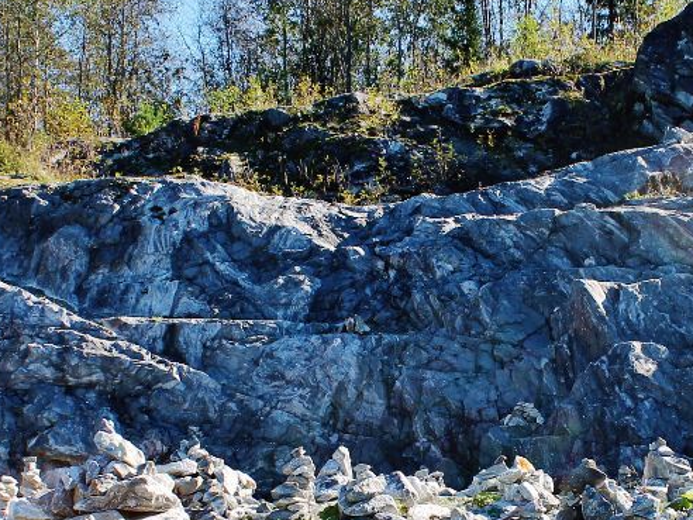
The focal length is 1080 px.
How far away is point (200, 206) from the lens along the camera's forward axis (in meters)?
18.1

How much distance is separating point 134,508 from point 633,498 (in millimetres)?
4545

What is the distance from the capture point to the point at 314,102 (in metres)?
23.3

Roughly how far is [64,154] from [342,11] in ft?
40.8

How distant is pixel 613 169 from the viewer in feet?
60.2

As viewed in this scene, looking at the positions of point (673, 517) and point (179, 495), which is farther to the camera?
point (179, 495)

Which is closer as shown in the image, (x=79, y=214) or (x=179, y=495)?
(x=179, y=495)

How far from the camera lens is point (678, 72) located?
22.2 metres

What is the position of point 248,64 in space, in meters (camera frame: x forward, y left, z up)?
(38.81, 3.29, 6.72)

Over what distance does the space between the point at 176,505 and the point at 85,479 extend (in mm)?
904

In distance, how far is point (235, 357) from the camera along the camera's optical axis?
53.0 ft

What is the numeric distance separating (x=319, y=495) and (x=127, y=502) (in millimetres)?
4057

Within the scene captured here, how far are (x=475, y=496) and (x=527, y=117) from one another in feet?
41.9

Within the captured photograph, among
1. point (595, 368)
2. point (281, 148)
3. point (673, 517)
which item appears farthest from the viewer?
point (281, 148)

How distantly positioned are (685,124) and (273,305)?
9.72 metres

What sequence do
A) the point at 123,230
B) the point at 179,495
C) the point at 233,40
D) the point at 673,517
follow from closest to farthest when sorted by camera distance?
the point at 673,517, the point at 179,495, the point at 123,230, the point at 233,40

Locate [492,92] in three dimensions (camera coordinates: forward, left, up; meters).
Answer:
(23.26, -3.15, 3.55)

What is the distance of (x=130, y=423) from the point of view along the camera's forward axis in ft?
51.3

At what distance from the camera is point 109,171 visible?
21988mm

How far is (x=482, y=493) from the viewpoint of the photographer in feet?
38.7

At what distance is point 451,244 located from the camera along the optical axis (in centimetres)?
1721

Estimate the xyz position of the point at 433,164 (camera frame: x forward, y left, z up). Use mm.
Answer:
(21572, -1748, 1875)

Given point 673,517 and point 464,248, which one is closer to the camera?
point 673,517
